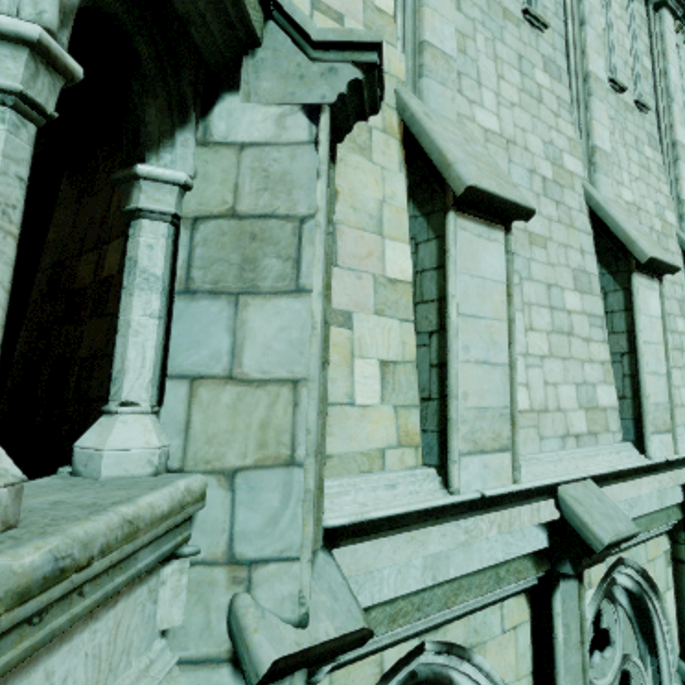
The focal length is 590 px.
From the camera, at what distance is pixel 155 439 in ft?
10.00

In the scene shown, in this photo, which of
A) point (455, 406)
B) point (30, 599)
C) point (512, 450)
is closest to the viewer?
point (30, 599)

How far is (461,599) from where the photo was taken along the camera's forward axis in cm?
455

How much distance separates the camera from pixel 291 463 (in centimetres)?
311

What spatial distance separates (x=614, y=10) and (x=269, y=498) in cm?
967

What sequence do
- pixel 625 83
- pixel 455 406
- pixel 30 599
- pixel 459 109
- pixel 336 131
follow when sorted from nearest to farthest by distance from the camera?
1. pixel 30 599
2. pixel 336 131
3. pixel 455 406
4. pixel 459 109
5. pixel 625 83

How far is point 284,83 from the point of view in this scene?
325 cm

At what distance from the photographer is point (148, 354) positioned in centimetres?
312

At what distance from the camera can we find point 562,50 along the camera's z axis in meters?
7.39

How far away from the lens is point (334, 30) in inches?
125

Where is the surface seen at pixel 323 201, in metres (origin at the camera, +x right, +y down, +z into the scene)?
(-0.10, -0.79, 3.21)

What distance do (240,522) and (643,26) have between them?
10897mm

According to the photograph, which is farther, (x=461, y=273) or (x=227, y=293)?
(x=461, y=273)

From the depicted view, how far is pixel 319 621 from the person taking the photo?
3134 mm

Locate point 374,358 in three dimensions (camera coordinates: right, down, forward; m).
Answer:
(0.25, 0.09, 4.45)

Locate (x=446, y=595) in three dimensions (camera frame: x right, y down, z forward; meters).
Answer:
(0.76, 1.75, 4.44)

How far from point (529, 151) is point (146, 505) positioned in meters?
5.64

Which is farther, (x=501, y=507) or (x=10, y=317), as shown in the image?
(x=10, y=317)

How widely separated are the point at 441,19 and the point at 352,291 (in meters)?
3.05

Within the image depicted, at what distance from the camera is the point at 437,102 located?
520cm

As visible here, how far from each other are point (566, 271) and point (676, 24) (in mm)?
8047

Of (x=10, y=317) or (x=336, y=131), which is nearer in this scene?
(x=336, y=131)

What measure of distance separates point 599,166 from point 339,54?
540 centimetres
